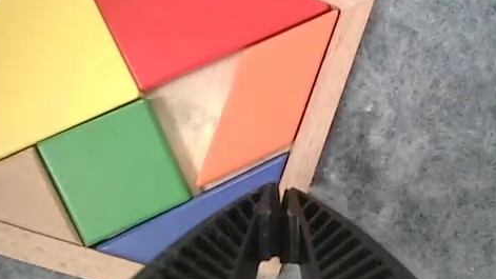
the green square at column 112, row 165 physical width - 0.035 m.
distance the large red triangle at column 180, row 8 to the green square at column 112, row 165 - 0.054 m.
